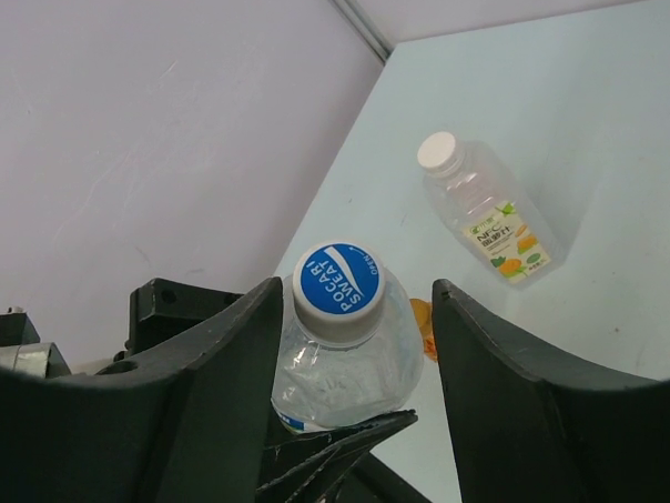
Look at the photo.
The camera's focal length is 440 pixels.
Input: Which side of the gripper jaws is the small slim bottle on in the image, right or left?
Output: right
Input: Is the white cap seen at 437,150 located left or right of the gripper in the camera view?
Output: right
Input: If the gripper travels 0.3 m the way it's pointing, do its fingertips stop short of the point level with the white cap seen at 437,150? Reply YES or NO.
Output: NO
